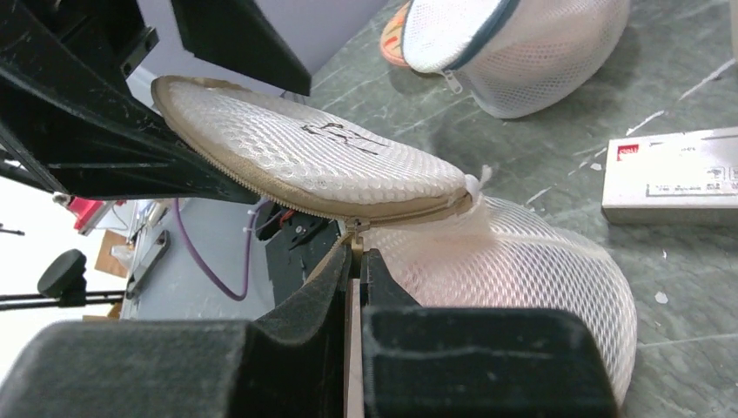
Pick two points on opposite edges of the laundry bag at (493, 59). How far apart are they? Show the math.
Real size ≈ 17.0 cm
Opposite edges: (405, 59), (605, 59)
Size in the image = 605 - 405 = 200 px
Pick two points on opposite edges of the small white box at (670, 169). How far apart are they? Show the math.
Real size ≈ 5.9 cm
Opposite edges: (670, 134), (670, 223)
Size in the image = 223 - 134 = 89 px
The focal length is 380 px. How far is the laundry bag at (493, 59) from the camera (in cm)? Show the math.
Distance from the camera = focal length × real size / size in the image = 380 × 17.0 / 200 = 32.3 cm
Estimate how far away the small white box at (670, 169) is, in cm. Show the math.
Distance from the camera = focal length × real size / size in the image = 380 × 5.9 / 89 = 25.2 cm
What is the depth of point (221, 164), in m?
0.136
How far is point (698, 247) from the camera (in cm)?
24.2
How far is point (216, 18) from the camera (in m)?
0.190
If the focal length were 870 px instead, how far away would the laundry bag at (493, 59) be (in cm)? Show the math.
Distance from the camera = focal length × real size / size in the image = 870 × 17.0 / 200 = 74.0 cm
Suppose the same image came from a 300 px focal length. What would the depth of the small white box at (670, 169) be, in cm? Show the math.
Distance from the camera = focal length × real size / size in the image = 300 × 5.9 / 89 = 19.9 cm
